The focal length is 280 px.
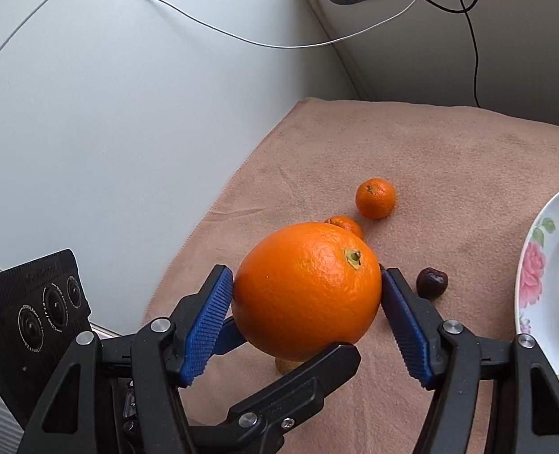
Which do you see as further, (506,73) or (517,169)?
(506,73)

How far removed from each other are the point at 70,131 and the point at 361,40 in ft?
1.538

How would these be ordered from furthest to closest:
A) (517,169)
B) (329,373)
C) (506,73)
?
1. (506,73)
2. (517,169)
3. (329,373)

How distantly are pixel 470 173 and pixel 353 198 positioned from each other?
121mm

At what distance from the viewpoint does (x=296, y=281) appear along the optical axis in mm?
99

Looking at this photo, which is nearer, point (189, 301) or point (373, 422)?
point (189, 301)

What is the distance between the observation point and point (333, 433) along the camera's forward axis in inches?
6.38

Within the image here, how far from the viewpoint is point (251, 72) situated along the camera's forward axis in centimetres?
36.1

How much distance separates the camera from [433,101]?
0.393 m

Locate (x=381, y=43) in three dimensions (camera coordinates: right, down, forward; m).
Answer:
(0.167, -0.305, 0.361)

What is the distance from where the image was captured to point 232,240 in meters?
0.341

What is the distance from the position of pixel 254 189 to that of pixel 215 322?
28.9cm

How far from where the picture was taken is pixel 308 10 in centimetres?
37.7

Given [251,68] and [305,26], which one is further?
[305,26]

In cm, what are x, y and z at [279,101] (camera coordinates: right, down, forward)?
(-0.2, -20.0, 40.9)

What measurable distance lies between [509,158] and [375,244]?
15.7 centimetres

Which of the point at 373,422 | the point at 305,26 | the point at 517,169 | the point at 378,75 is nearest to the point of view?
the point at 373,422

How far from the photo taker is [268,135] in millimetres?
416

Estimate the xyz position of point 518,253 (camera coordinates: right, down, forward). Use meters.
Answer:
(0.177, 0.025, 0.148)

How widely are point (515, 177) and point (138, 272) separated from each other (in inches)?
17.77

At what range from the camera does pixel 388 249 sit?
223 millimetres

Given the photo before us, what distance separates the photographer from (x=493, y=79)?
0.266m

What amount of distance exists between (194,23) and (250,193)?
25.1cm
